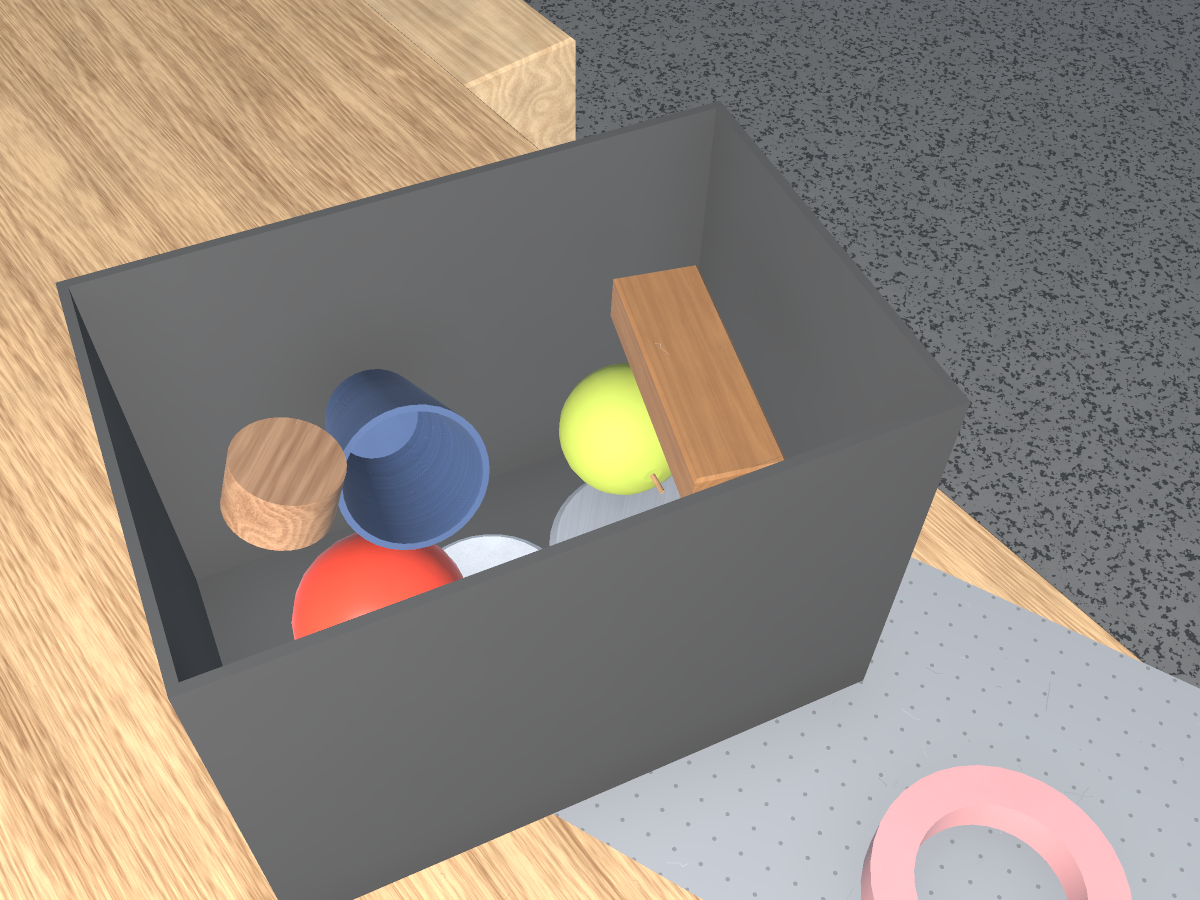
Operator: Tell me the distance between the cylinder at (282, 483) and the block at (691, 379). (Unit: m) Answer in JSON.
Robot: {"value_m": 0.177}
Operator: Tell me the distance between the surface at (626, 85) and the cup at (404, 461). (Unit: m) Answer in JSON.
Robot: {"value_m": 1.605}
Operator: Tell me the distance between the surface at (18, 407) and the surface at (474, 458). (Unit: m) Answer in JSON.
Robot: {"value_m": 0.345}
